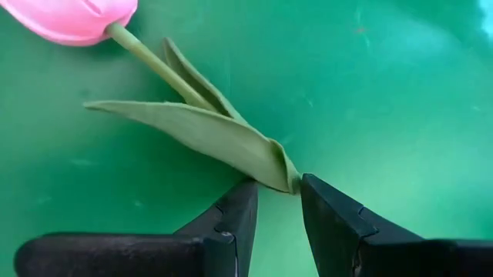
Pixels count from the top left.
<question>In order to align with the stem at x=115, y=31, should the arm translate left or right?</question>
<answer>Left, I think.</answer>
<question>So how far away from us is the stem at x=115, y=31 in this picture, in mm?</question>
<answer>Close to 83 mm.</answer>
